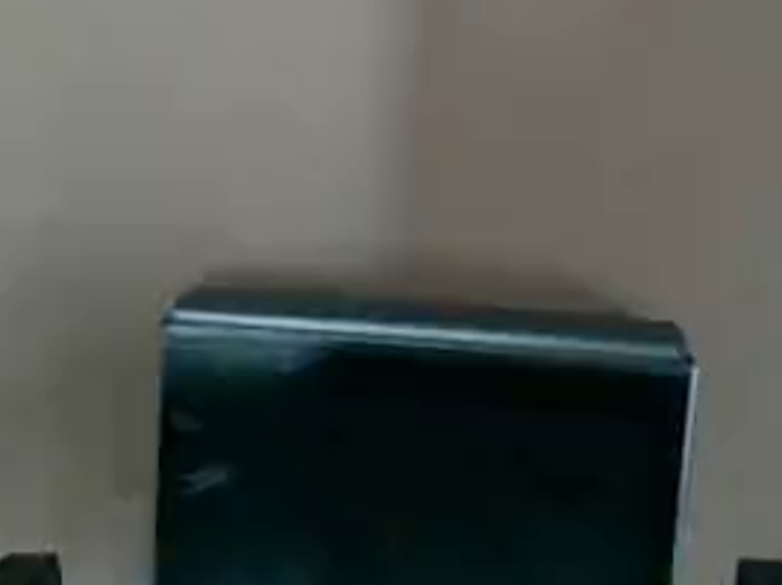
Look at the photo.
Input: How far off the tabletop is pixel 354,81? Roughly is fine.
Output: Relative to the tabletop, the height of pixel 354,81 is 0 cm.
